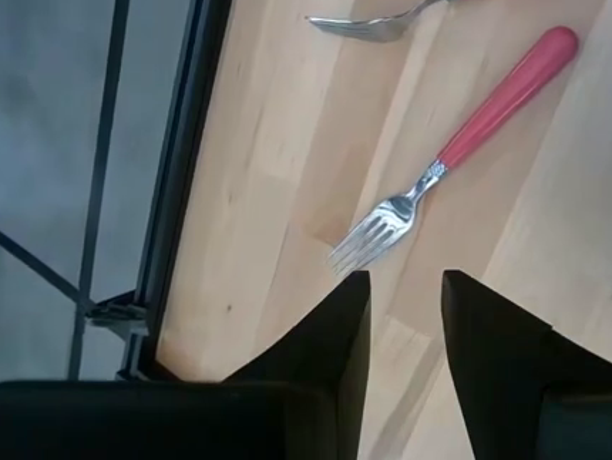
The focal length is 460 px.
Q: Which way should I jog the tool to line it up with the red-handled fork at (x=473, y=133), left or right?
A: right
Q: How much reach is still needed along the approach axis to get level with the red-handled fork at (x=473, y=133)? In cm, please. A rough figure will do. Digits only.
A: 17
